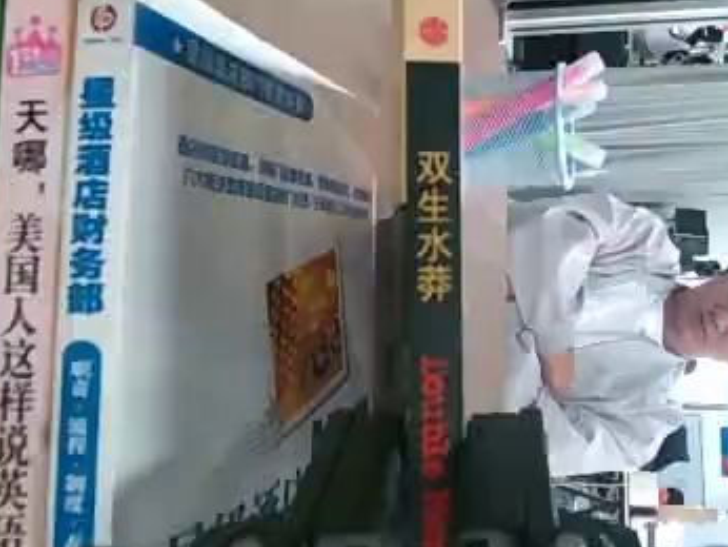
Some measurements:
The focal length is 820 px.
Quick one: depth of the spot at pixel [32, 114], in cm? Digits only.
18.2
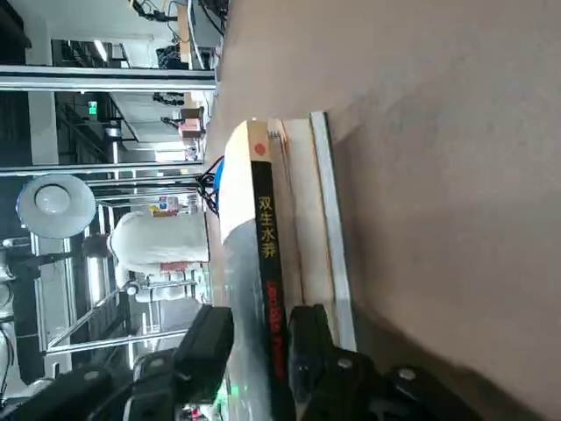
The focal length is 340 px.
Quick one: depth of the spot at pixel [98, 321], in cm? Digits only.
461.5
